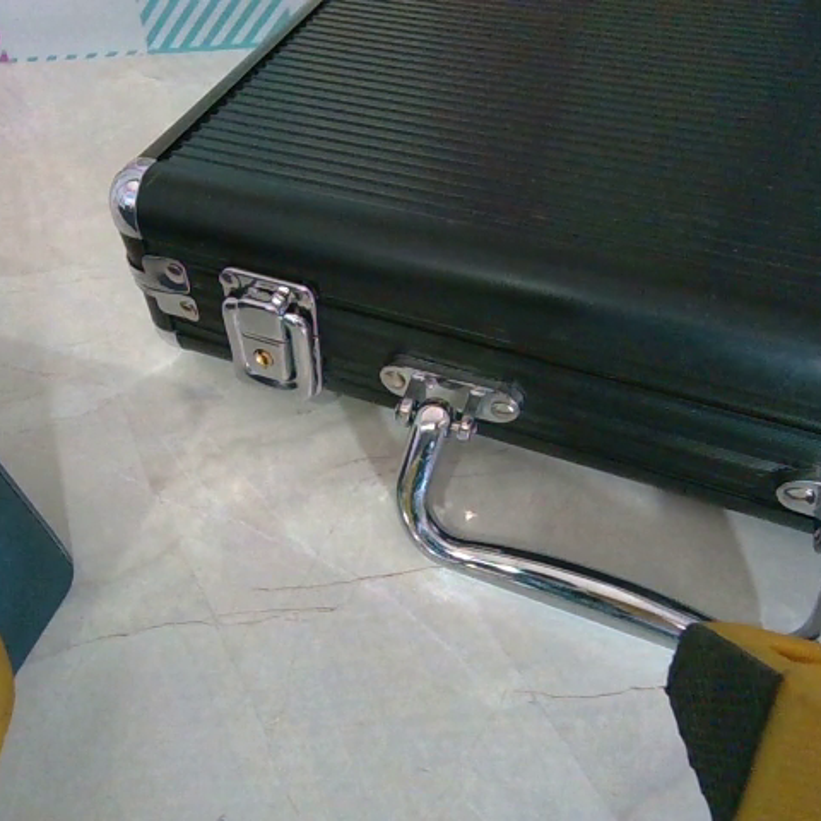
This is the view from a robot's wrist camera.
1. Which vertical direction in image space increases the gripper's clearance from the case located at (512, 224)?
down
2. Which direction in the image should the case located at (512, 224) move to be in line with the gripper? Say right or left.
left
